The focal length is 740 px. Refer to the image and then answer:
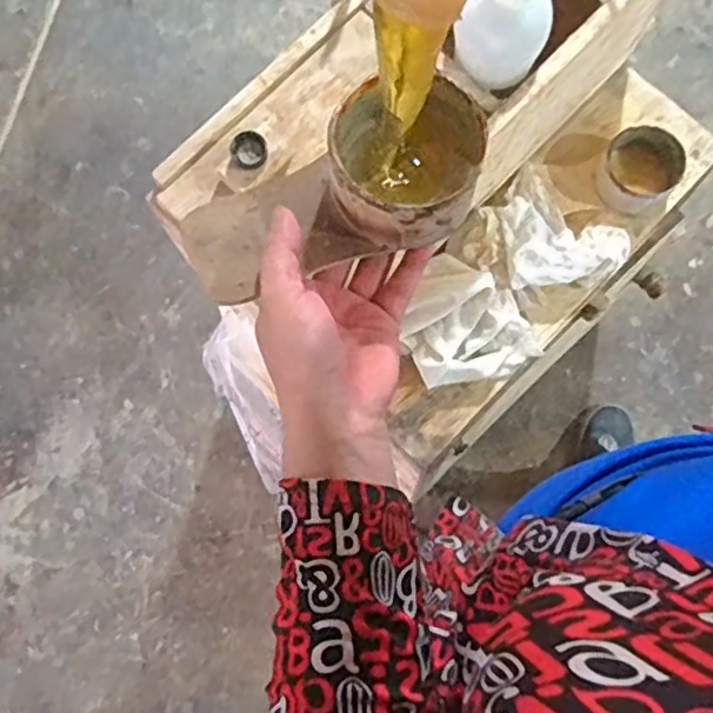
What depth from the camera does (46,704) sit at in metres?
1.237

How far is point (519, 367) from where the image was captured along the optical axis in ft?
2.570

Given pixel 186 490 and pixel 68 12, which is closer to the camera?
pixel 186 490

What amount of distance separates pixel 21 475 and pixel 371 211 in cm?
116.5

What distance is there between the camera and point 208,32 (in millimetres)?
1521

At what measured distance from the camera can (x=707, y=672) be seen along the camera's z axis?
0.658 ft

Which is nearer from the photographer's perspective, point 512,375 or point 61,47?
point 512,375

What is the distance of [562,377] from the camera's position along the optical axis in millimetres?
1362

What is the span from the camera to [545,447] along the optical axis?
1321 mm

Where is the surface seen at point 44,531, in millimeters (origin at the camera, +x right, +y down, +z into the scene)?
(-556, 311, 1301)

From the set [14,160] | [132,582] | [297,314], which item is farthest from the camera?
[14,160]

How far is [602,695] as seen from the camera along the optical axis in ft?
0.667

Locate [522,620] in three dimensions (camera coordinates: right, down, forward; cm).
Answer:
(5.8, 9.2, 25.7)

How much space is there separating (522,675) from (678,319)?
4.255 feet

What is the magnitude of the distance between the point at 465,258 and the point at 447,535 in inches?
13.95

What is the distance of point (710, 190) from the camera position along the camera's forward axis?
1476mm

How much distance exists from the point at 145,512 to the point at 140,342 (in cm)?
31.5

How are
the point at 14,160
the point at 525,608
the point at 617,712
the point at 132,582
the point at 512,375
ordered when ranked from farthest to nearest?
the point at 14,160 > the point at 132,582 > the point at 512,375 > the point at 525,608 > the point at 617,712

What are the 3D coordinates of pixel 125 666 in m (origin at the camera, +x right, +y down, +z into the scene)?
(-0.394, 0.529, 1.246)

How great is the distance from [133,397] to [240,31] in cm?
77.4

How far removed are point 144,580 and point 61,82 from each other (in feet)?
3.243

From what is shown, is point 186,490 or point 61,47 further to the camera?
point 61,47

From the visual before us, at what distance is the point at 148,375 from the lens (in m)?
1.365
